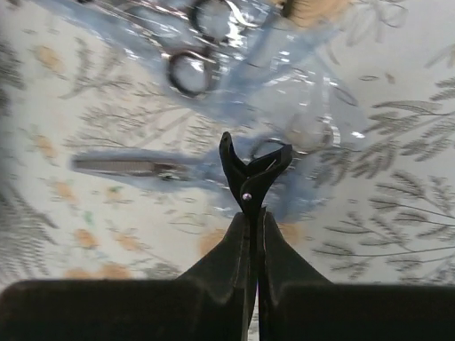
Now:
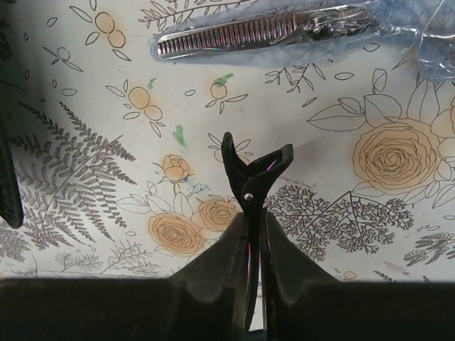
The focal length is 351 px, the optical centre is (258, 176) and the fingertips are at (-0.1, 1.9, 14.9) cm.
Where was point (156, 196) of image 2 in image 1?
[71, 256]
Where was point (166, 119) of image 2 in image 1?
[79, 206]
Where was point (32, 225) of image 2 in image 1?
out of view
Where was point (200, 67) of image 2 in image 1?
[101, 178]
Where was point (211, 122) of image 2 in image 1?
[110, 213]
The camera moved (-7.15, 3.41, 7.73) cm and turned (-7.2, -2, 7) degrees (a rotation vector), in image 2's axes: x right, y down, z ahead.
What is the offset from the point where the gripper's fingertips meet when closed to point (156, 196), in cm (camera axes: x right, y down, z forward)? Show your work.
In image 1: (71, 256)
Lens distortion: small
Without the rotation = (71, 256) rotated by (7.2, 2, -7) degrees = (99, 230)
Parallax in x = 99 - 156 = -57 px
Pixels from centre = 99 - 258 = -159 px
Depth = (focal length · move right - pixels from centre · move ahead) / parallax = (351 · (-7.15) - (-159) · 7.73) / (-57) = (-2509.65 - (-1229.07)) / (-57) = -1280.58 / (-57) = 22.5 cm
Right of the camera = (x - centre x) · depth / focal length = (156 - 258) · 22.5 / 351 = -6.5 cm
Down from the camera = (y - centre y) · depth / focal length = (196 - 176) · 22.5 / 351 = 1.3 cm
Offset = (right, down, depth) - fingertips = (-6.5, 1.3, 22.5) - (-0.1, 1.9, 14.9) = (-6.4, -0.6, 7.6) cm
Would the fingertips close on that exact spot? no
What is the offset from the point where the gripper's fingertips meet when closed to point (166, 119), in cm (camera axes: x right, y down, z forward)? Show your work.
In image 1: (79, 206)
Lens distortion: small
Without the rotation = (79, 206) rotated by (7.2, 2, -7) degrees = (97, 182)
Parallax in x = 97 - 166 = -69 px
Pixels from centre = 97 - 258 = -161 px
Depth = (focal length · move right - pixels from centre · move ahead) / parallax = (351 · (-7.15) - (-161) · 7.73) / (-69) = (-2509.65 - (-1244.53)) / (-69) = -1265.12 / (-69) = 18.3 cm
Right of the camera = (x - centre x) · depth / focal length = (166 - 258) · 18.3 / 351 = -4.8 cm
Down from the camera = (y - centre y) · depth / focal length = (119 - 176) · 18.3 / 351 = -3.0 cm
Offset = (right, down, depth) - fingertips = (-4.8, -3.0, 18.3) - (-0.1, 1.9, 14.9) = (-4.7, -4.9, 3.4) cm
Would the fingertips close on that exact spot? no
